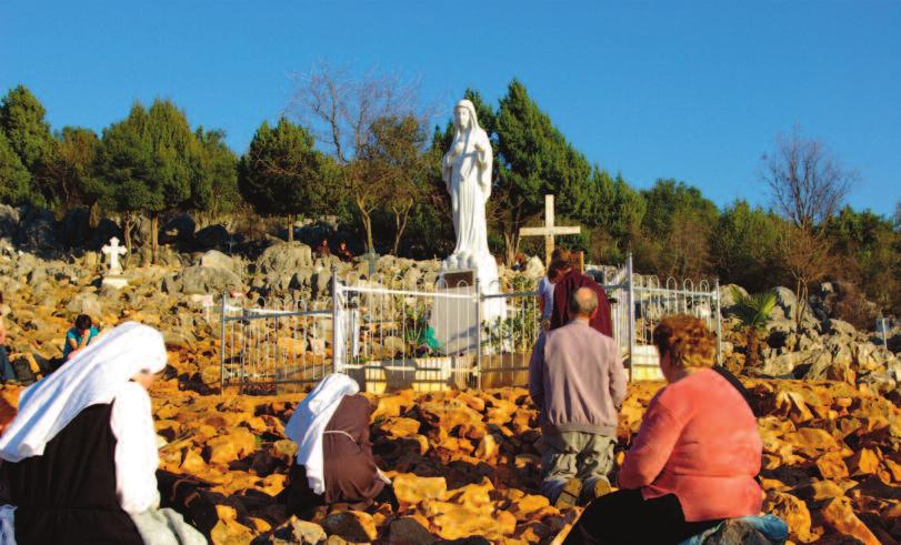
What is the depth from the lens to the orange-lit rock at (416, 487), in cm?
560.2
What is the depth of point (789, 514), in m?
4.89
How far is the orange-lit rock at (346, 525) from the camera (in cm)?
490.6
